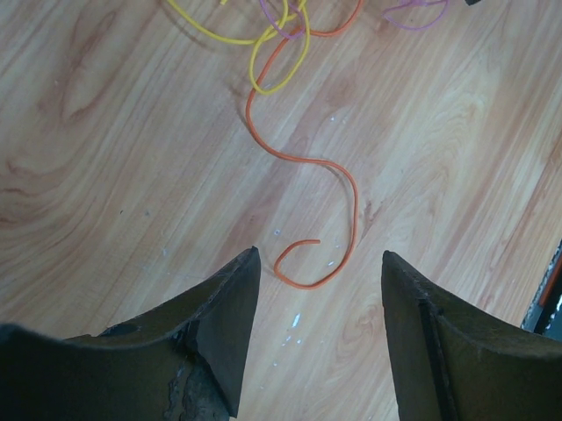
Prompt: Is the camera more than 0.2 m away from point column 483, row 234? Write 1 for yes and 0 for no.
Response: 1

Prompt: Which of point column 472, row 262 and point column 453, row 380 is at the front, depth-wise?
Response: Point column 453, row 380.

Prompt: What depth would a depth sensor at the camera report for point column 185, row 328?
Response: 0.08 m.

